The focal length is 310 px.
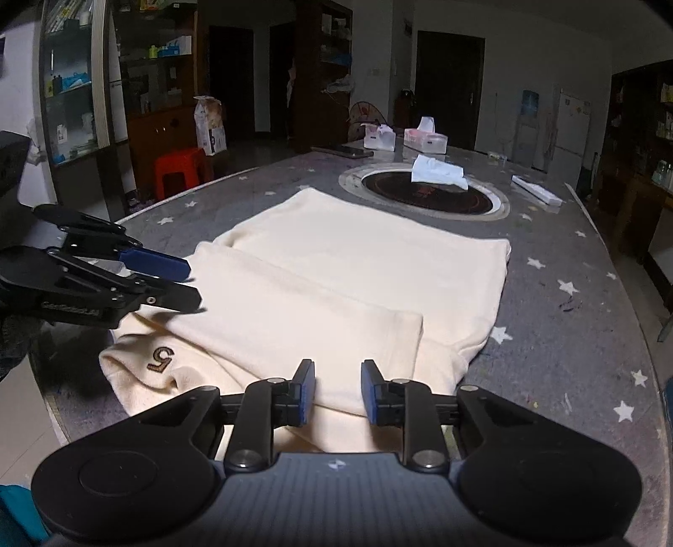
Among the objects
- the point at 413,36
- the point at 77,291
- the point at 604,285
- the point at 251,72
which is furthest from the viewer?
the point at 251,72

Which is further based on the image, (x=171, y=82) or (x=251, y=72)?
(x=251, y=72)

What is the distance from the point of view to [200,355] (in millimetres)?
183

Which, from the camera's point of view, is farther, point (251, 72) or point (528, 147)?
point (251, 72)

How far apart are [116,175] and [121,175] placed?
0.113 feet

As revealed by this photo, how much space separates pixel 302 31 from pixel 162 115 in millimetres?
2397

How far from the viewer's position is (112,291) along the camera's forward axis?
0.141 meters

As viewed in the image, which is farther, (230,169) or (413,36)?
(413,36)

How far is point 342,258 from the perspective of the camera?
295 mm

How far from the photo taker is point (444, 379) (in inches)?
6.33

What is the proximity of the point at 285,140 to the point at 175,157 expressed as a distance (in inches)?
116.15

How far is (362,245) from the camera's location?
1.038 feet

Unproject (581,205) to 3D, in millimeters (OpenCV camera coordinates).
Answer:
(612, -216, 582)

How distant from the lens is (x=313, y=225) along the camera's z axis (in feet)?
1.153

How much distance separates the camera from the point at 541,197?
545 millimetres

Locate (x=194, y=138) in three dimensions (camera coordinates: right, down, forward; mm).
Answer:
(-1074, -1157, 1994)

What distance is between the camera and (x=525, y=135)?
11.614 ft

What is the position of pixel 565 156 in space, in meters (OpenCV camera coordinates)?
(3.120, -1.828, 3.099)

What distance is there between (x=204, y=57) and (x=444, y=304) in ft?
8.985

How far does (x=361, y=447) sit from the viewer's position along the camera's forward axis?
13.4cm

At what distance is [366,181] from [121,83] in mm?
1924

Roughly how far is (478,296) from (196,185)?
1.962 meters

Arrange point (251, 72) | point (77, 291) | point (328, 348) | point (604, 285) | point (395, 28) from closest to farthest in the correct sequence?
point (77, 291), point (328, 348), point (604, 285), point (395, 28), point (251, 72)
